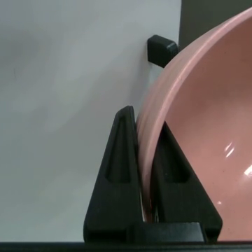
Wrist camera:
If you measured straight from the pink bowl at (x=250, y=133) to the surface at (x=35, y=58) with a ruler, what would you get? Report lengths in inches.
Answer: ~5.7 inches
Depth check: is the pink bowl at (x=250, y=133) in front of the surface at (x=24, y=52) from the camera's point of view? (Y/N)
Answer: N
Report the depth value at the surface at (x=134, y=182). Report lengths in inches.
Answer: ~3.0 inches
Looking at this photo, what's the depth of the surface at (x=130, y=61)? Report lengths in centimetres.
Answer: ~17.5 centimetres
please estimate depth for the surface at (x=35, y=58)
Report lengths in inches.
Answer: ~4.6 inches
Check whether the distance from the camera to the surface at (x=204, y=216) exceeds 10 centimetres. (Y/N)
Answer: N
